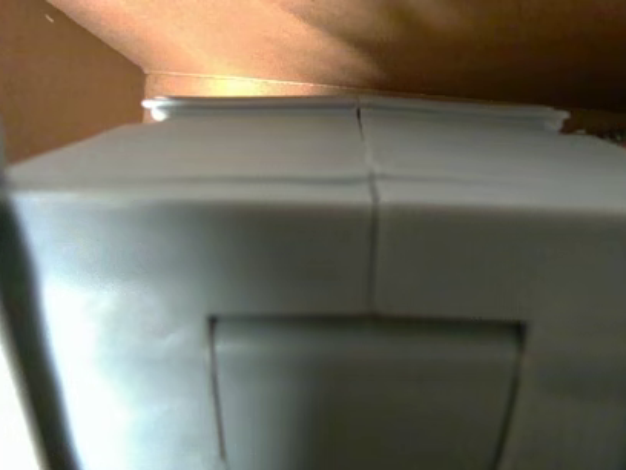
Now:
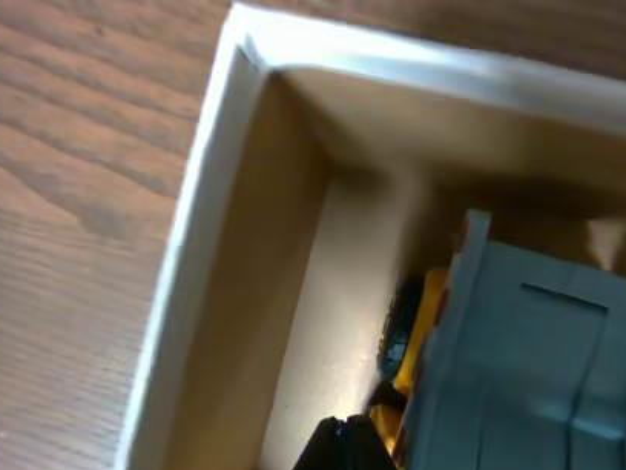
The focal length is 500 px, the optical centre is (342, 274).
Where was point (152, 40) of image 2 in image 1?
out of view
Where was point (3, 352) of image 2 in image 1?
out of view
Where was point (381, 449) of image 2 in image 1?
on the gripper
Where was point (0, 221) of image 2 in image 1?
out of view
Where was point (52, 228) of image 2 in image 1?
out of view
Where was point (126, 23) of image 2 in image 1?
out of view
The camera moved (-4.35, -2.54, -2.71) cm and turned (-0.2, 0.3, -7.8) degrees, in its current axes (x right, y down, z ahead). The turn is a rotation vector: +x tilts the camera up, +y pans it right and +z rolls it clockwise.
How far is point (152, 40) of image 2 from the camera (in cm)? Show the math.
Match in image 1: out of view, so can't triangulate
Depth by eye ≈ 17.1 cm
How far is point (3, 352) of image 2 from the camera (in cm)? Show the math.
Match in image 1: out of view, so can't triangulate
Depth by eye ≈ 18.2 cm
